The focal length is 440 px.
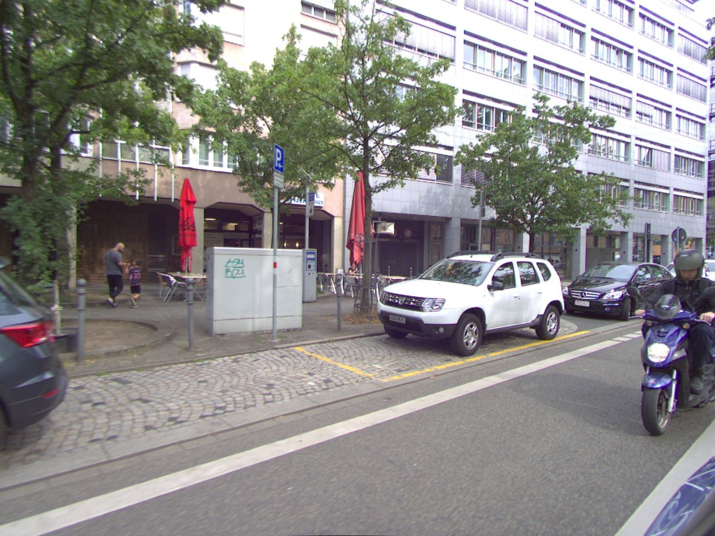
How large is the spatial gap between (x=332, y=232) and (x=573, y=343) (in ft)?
47.8

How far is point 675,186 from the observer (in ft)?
123

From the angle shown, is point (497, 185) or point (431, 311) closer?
point (431, 311)

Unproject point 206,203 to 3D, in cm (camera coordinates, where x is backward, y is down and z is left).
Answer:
(-1833, -260, 632)

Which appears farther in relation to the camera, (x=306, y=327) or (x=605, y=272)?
(x=605, y=272)

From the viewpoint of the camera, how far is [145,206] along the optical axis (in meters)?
19.4

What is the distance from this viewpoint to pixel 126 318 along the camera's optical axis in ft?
28.4

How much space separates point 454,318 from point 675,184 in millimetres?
39858

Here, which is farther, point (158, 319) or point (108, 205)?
point (108, 205)

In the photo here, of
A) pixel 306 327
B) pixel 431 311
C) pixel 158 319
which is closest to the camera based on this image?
pixel 431 311

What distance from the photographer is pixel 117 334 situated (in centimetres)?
755

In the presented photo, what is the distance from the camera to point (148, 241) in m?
19.5

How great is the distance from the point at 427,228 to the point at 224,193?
13340 mm

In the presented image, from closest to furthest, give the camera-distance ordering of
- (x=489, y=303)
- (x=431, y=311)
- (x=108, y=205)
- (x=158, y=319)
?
(x=431, y=311) < (x=489, y=303) < (x=158, y=319) < (x=108, y=205)

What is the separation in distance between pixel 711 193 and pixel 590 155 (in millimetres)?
17894

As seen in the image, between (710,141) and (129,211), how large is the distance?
47187 mm

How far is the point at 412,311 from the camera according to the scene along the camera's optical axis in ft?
23.8

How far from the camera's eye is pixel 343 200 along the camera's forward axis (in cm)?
2172

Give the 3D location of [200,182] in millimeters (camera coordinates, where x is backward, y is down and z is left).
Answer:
(-18210, -3423, 6521)

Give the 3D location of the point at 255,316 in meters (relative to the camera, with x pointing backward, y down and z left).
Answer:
(-7.99, 0.84, 1.86)

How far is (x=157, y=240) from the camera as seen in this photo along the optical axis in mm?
19704

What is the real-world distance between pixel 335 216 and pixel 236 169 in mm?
6258

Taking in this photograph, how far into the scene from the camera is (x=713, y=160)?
4179 centimetres
